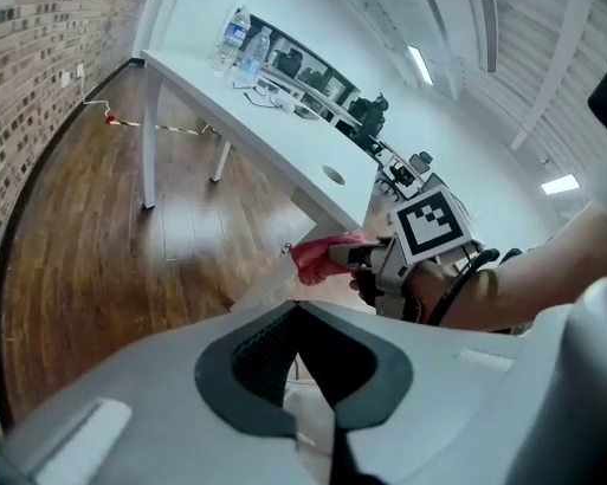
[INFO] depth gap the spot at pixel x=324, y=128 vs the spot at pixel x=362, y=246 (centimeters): 33.3
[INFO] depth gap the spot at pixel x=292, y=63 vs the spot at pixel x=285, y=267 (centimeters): 150.3
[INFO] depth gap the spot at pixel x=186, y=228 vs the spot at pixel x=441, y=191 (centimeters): 70.7
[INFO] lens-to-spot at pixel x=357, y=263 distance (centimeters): 24.7
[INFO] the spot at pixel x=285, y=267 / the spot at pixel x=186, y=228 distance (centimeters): 71.8
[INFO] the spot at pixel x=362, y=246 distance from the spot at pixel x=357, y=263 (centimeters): 2.5
